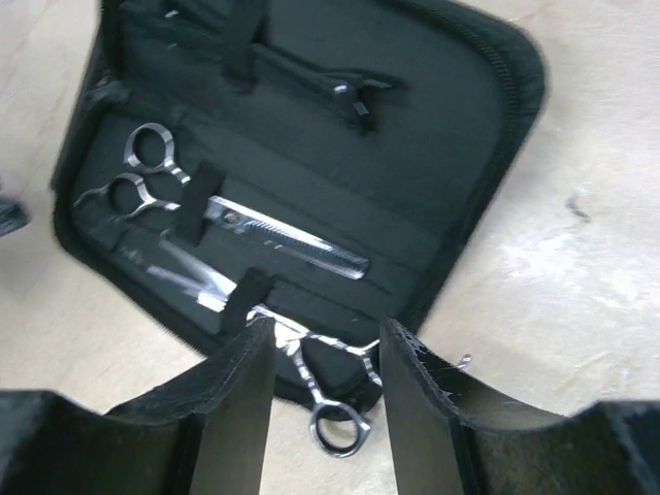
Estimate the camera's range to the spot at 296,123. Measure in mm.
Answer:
218 millimeters
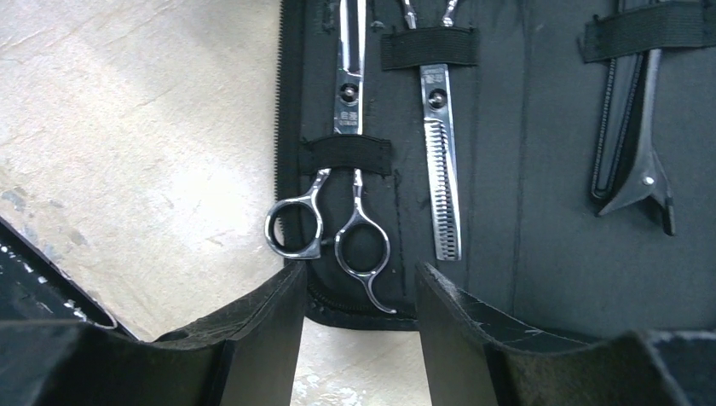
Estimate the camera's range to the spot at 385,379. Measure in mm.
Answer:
180 millimeters
